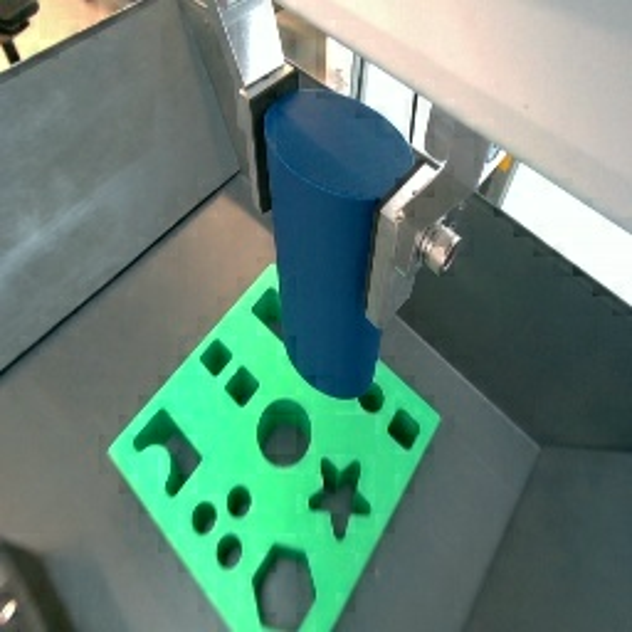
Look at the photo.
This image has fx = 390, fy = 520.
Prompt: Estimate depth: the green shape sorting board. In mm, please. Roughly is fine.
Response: 358 mm

